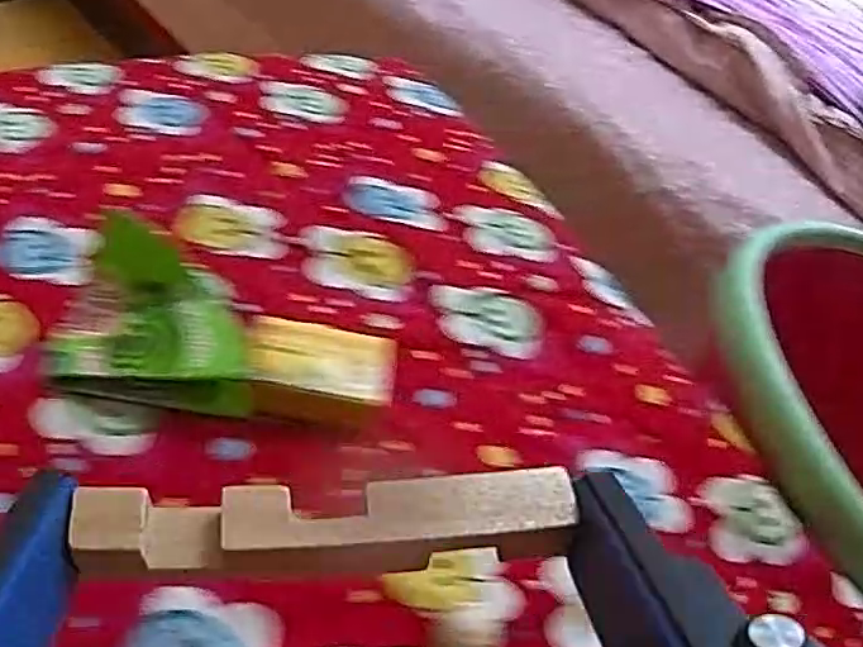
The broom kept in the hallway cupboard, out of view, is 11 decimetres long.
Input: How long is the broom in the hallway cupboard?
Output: 11 decimetres
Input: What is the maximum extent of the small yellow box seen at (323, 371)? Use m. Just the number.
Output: 0.046
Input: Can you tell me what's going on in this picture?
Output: A gripper holds a notched piece of wood above a red flowery cloth, with a green and yellow item lying on the cloth and a green-rimmed container off to the right.
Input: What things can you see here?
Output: A notched wooden piece, gripper jaws, a green wrapper, a yellow block-like item, a floral cloth and a green-rimmed container.
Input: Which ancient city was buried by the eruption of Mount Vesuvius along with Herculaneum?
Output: Pompeii was buried along with Herculaneum in AD 79.
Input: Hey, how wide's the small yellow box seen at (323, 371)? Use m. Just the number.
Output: 0.031
